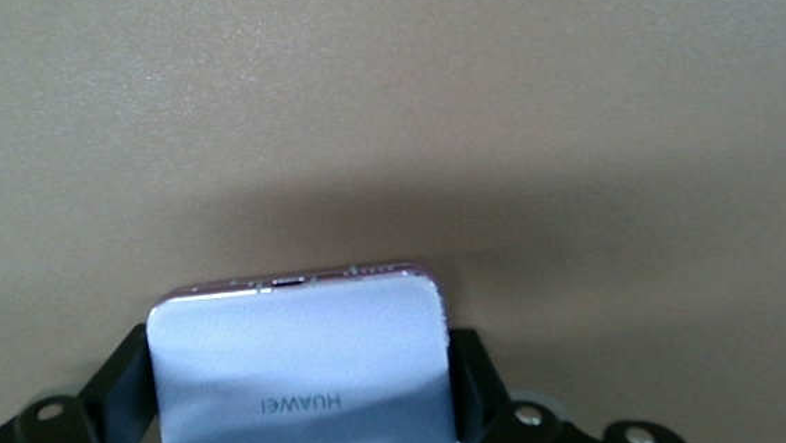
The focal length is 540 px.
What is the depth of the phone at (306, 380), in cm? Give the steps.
Actual size ≈ 7.1 cm
Edge pixels: (157, 393), (448, 369)
Size in the image = sqrt((448 - 157)^2 + (393 - 369)^2) = 292 px
Depth = focal length * actual size / size in the image = 540 * 7.1 / 292 = 13.1 cm
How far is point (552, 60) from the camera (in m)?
0.149
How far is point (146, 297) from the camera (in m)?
0.148
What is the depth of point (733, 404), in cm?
15.0
